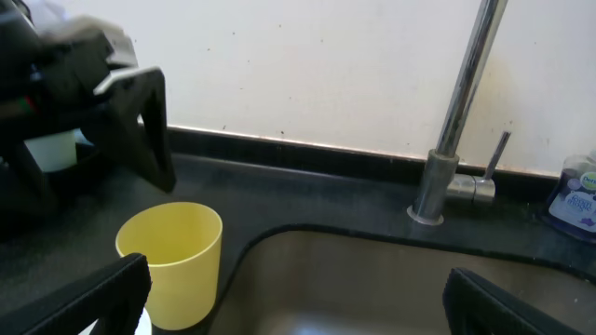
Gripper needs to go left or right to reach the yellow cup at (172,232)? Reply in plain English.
To grasp the yellow cup at (172,232), the jaws have to slide left.

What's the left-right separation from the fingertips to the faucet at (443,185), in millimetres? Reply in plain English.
Seen from the wrist camera, the faucet at (443,185) is offset from the fingertips by 155 mm right.

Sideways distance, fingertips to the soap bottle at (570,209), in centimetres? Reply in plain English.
The sideways correction needed to align the end effector with the soap bottle at (570,209) is 31.6 cm right.

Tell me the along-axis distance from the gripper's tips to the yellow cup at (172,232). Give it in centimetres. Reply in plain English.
To be level with the yellow cup at (172,232), the gripper must still advance 10.7 cm.

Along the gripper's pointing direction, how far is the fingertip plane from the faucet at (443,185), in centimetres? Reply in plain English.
Ignoring sideways offset, the faucet at (443,185) is ahead of the fingertips along the tool axis by 22.8 cm.

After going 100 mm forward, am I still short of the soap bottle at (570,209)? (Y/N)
Y

